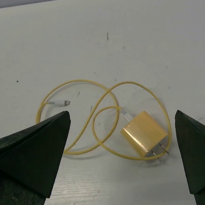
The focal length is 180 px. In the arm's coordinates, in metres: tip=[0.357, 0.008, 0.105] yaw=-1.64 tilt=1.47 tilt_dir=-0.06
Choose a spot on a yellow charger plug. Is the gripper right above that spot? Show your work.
Yellow charger plug: pixel (145, 135)
Where the gripper would land: (132, 149)
Offset right in the image ≈ 0.016 m
Offset up in the image ≈ 0.012 m
Image right, in the arm's axes = (cos(yaw), sin(yaw)) = (cos(-1.64), sin(-1.64)) = (-0.069, -0.998)
Image up, in the arm's axes = (-sin(yaw), cos(yaw)) = (0.998, -0.069)
Move = offset right · image right + offset up · image up = 0.016 · (-0.069, -0.998) + 0.012 · (0.998, -0.069) = (0.011, -0.017) m
New position = tip + move = (0.357, 0.008) + (0.011, -0.017) = (0.368, -0.009) m
Distance to move = √(0.011² + (-0.017)²) = 0.02025 m
Lined up (within 0.02 m)? 0.02025 ≥ 0.02, so no
